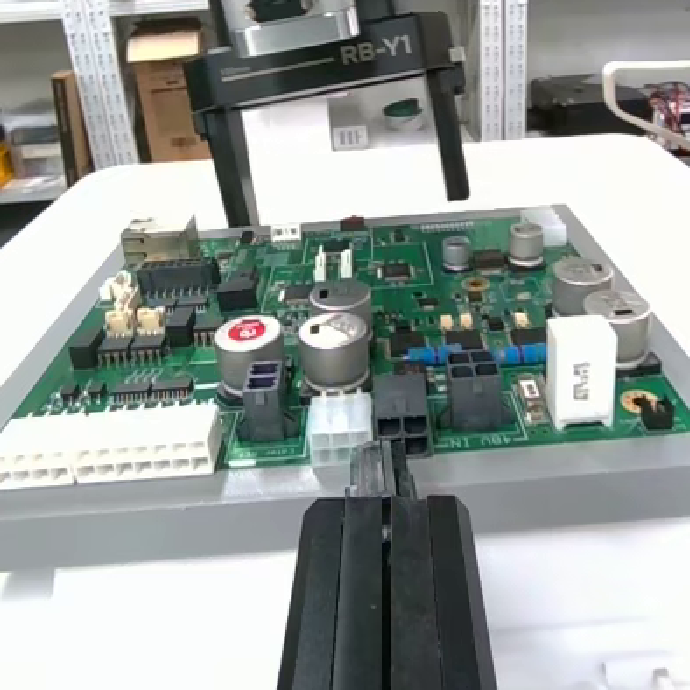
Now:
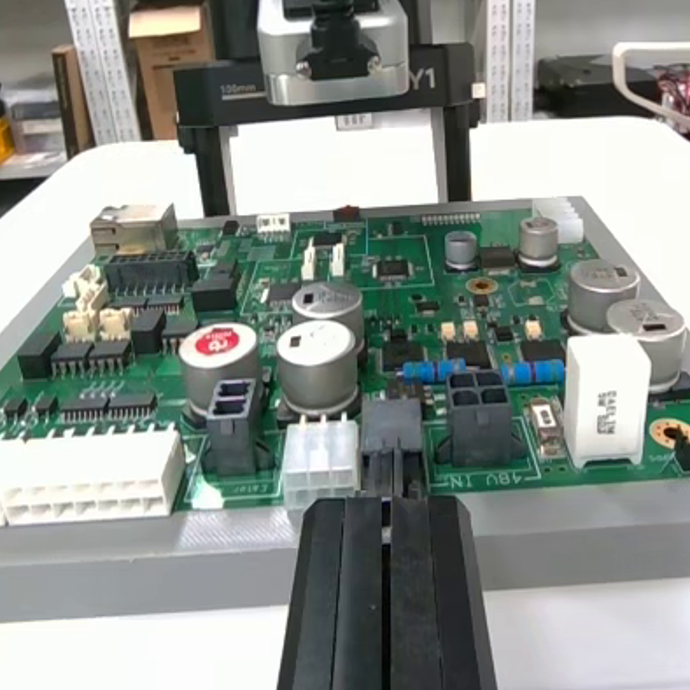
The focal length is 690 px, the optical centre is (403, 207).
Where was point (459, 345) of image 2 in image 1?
[456, 334]
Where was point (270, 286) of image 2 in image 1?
[286, 287]
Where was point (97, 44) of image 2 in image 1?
[95, 69]
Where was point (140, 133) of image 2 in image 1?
[139, 157]
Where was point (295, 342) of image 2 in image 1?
[314, 329]
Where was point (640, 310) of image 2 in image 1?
[612, 299]
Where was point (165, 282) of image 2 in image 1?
[191, 286]
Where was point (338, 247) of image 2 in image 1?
[346, 253]
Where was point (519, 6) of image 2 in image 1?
[511, 27]
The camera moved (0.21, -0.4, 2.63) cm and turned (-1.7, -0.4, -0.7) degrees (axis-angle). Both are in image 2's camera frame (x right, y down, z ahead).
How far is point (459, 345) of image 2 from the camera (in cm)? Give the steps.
Same point in image 1: (456, 334)
Lens distortion: small
Without the rotation = (456, 334) rotated by (1.7, 0.4, 0.7) degrees = (459, 314)
Shift in y = 314 - 345 = -31 px
Pixels from centre = 314 - 207 = 107 px
Depth = (focal length * move down - pixels from centre * move ahead) / shift = (690 * (-0.4) - 107 * 2.63) / (-31) = (-276 - 281.41) / (-31) = -557.41 / (-31) = 18.0 cm
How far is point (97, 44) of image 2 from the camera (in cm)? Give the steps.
Same point in image 1: (95, 69)
Lens distortion: small
Without the rotation = (95, 69) rotated by (1.7, 0.4, 0.7) degrees = (101, 44)
Shift in x = 101 - 97 = 4 px, too small to triangulate
Depth by eye ≈ 218.8 cm
